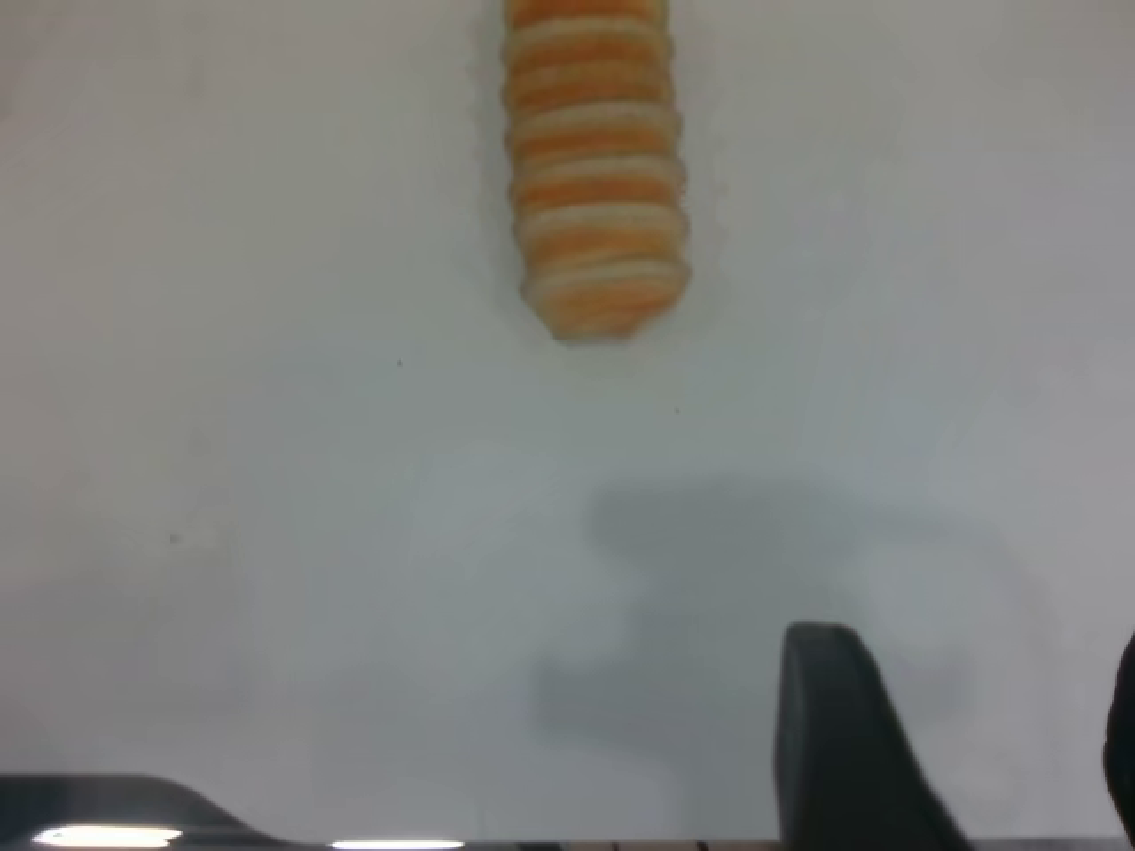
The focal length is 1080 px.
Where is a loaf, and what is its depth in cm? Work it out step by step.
Position in the image: (596, 169)
Opposite edges: (511, 173), (681, 160)
Size in pixels = sqrt((681 - 511)^2 + (173 - 160)^2) = 170 px
Real size: about 6.1 cm
Distance = focal length * real size / size in pixels = 1080 * 6.1 / 170 = 38.8 cm
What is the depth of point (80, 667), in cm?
39.6
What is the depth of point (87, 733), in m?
0.395
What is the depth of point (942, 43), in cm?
42.6
